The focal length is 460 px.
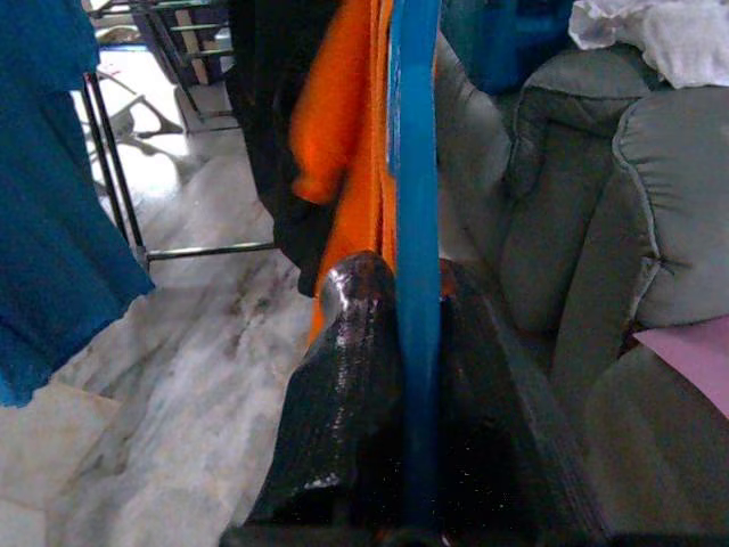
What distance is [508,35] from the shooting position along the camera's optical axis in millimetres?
704

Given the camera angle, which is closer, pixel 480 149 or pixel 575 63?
pixel 575 63

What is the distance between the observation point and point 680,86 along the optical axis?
1.703 feet

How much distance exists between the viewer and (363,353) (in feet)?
0.202

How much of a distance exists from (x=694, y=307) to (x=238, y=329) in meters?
0.831

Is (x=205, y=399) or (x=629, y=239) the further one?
(x=205, y=399)

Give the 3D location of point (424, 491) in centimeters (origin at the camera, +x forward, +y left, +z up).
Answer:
(6.3, -0.8, -3.0)

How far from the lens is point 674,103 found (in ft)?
1.659

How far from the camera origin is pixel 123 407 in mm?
900

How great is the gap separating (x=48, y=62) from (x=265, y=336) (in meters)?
0.608

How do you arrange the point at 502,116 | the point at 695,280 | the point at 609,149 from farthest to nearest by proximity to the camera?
1. the point at 502,116
2. the point at 609,149
3. the point at 695,280

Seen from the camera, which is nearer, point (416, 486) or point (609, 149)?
point (416, 486)

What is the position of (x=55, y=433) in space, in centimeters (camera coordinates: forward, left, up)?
(86.9, 57.8, -31.0)

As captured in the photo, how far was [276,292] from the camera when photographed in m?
1.093

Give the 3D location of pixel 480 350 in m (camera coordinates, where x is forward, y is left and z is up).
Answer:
(0.064, -0.016, -0.011)

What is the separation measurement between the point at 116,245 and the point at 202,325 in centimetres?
31.8

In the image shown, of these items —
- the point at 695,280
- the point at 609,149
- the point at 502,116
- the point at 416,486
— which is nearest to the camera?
the point at 416,486

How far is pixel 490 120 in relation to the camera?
0.805m

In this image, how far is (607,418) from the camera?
569 millimetres

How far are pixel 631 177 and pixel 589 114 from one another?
0.136 m

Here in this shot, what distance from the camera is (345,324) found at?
0.218 feet

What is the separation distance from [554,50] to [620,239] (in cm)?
34.3

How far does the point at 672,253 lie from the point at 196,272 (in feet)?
3.305
